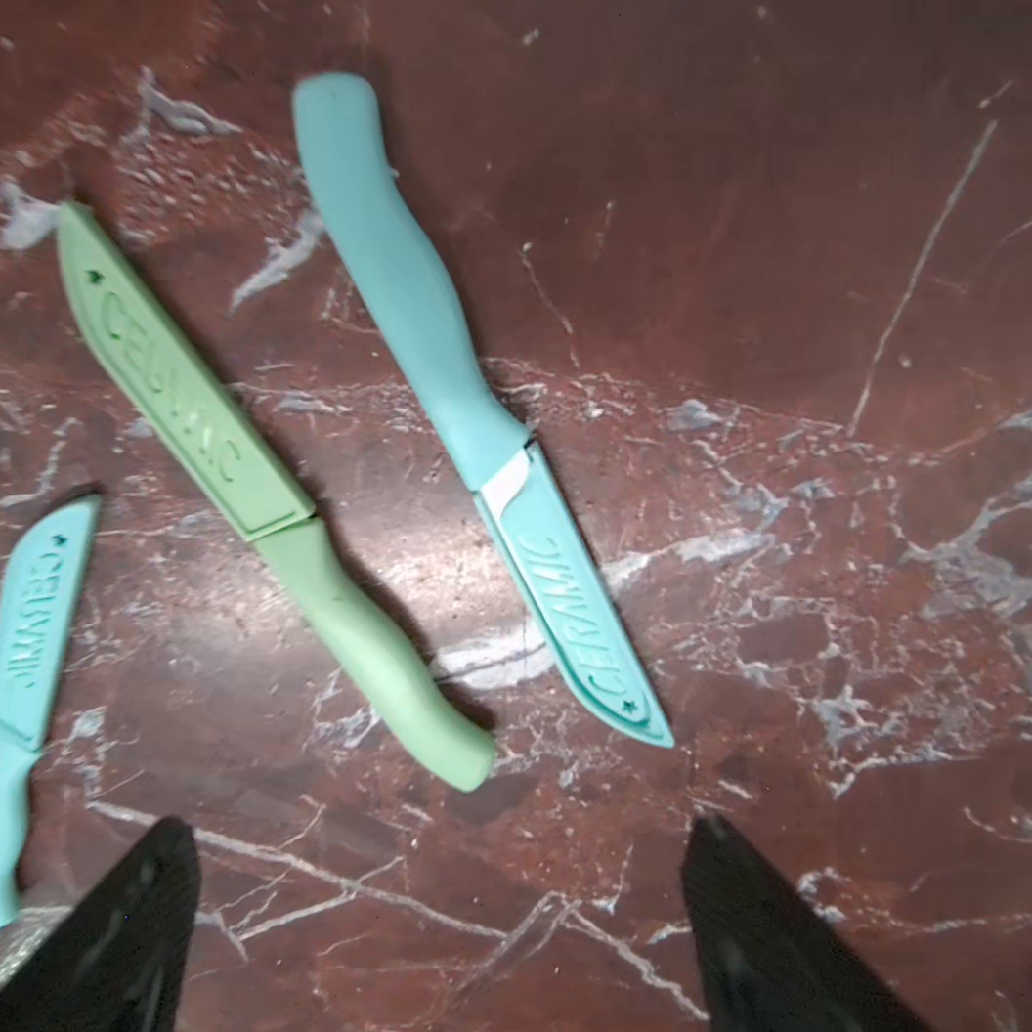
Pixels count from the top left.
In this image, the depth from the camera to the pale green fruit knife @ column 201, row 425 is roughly 164 mm.
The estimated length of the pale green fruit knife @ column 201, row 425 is 167 mm.
